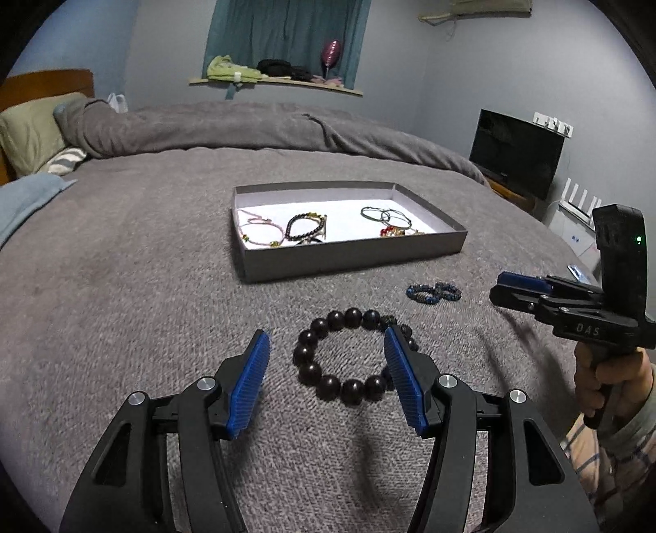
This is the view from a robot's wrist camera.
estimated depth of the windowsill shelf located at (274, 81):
172.8 cm
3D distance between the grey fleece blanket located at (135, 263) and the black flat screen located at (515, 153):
185.4 cm
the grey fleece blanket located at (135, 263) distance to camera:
21.9 cm
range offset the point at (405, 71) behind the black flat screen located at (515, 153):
75.1 cm
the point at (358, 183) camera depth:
41.7 cm
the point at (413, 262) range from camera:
28.7 cm
